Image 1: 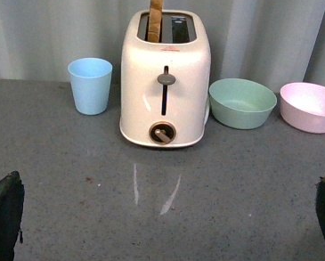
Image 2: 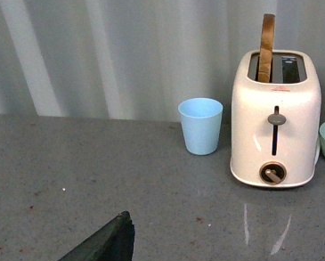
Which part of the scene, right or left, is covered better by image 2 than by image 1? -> left
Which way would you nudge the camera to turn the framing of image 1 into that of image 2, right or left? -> left
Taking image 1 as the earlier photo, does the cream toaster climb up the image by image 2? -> no
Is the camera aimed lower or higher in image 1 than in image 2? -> lower
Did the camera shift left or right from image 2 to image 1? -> right
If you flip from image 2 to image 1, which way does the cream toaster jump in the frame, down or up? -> up
